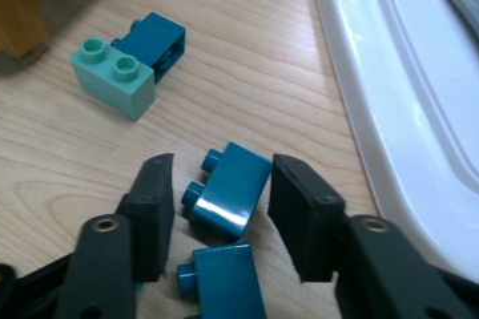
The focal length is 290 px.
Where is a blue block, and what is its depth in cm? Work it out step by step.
Pixel: (155, 39)
Opposite edges: (133, 24), (176, 60)
Span in the image = sqrt((176 - 133)^2 + (60 - 24)^2) = 56 px
Real span ≈ 2.5 cm
Distance = focal length * real span / span in the image = 290 * 2.5 / 56 = 12.9 cm
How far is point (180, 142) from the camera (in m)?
0.125
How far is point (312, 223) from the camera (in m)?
0.068
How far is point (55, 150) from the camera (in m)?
0.119
